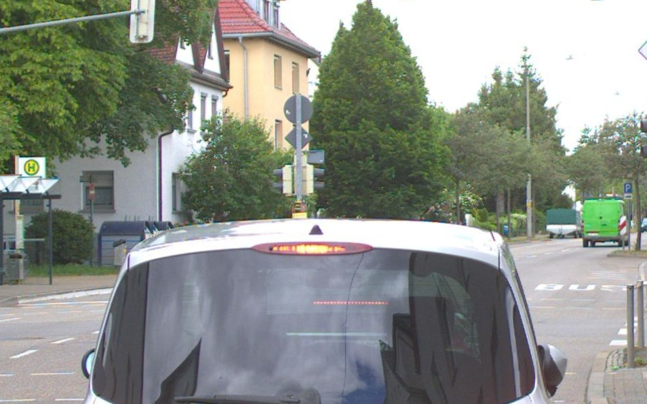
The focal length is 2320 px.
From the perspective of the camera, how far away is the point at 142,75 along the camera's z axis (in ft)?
225

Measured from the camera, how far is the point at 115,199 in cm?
7658

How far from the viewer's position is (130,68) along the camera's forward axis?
67.9 metres

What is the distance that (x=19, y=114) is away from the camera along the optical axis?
54.0m

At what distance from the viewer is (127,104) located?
2719 inches

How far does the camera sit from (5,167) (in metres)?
65.3

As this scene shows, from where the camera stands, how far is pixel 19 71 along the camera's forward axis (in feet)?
214

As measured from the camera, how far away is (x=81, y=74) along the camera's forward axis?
6521cm

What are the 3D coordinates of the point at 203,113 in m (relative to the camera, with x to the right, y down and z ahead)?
(-4.00, -2.93, 78.19)

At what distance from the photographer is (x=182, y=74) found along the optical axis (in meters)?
72.6
